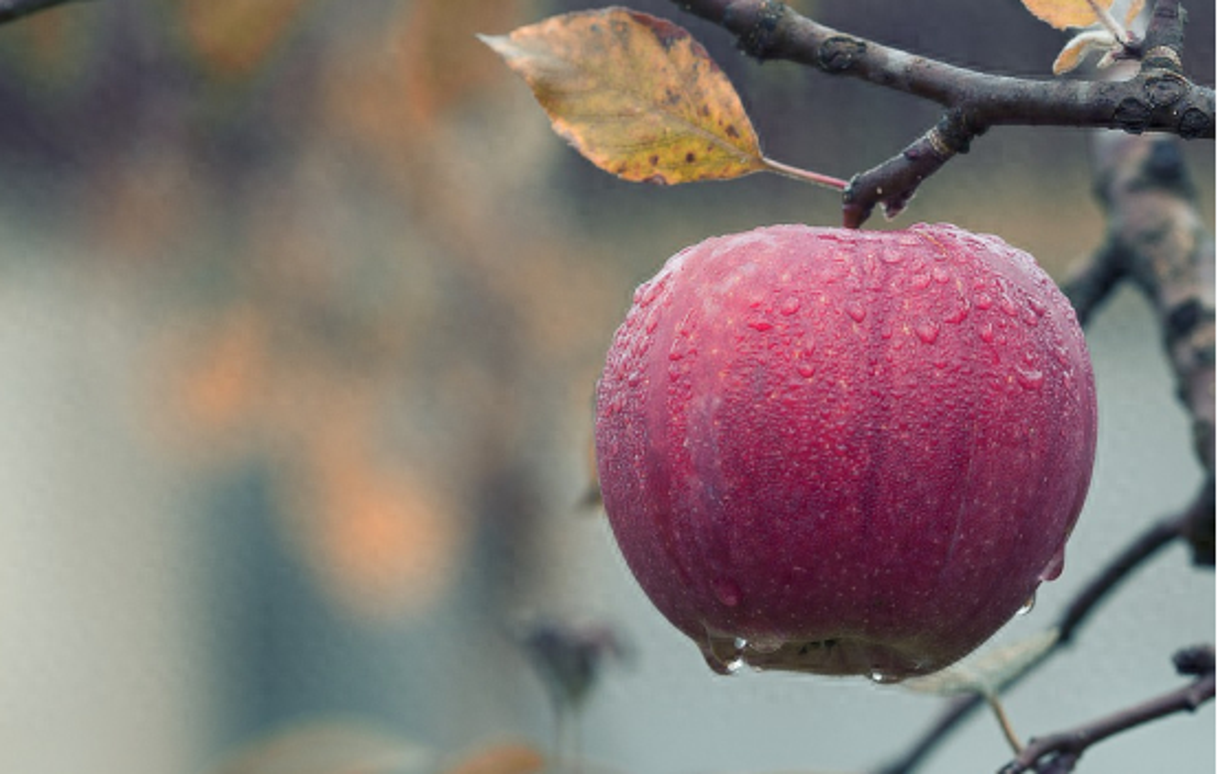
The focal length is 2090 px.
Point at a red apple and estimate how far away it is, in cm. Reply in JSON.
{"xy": [847, 445], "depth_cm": 31.6}
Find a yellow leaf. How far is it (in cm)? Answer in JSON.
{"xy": [634, 95], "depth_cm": 34.4}
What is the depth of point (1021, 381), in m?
0.322
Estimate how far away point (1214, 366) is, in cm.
45.3
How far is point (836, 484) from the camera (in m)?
0.317
